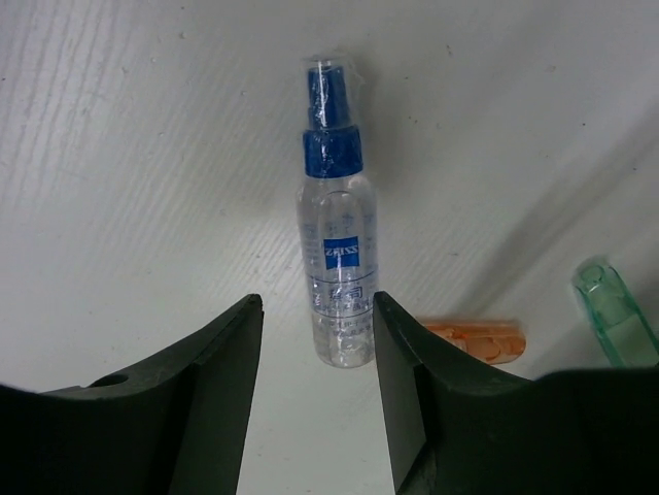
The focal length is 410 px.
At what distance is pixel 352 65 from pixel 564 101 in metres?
0.093

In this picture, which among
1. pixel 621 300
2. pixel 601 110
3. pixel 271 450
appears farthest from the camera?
pixel 271 450

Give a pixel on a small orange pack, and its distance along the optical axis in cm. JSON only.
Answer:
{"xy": [474, 340], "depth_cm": 21.7}

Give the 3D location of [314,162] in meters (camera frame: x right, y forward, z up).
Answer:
(-0.006, 0.155, 0.033)

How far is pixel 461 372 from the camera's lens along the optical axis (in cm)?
7.7

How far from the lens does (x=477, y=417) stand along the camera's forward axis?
0.046 metres

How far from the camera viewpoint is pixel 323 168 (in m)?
0.154

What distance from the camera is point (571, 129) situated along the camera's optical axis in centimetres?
17.9

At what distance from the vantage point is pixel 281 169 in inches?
6.89

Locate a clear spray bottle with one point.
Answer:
[337, 268]

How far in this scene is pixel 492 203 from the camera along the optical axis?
0.192 m

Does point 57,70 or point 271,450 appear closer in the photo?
point 57,70

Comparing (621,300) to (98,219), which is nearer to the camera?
(98,219)

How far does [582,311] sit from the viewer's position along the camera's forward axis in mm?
223

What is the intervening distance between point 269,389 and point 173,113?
0.153 meters

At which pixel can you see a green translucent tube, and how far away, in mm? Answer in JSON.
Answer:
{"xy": [616, 309], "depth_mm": 214}

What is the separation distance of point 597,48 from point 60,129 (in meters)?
0.219

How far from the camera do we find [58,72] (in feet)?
0.492

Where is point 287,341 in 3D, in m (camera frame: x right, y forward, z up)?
(-0.023, 0.217, -0.049)

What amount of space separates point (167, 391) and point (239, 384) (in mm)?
47
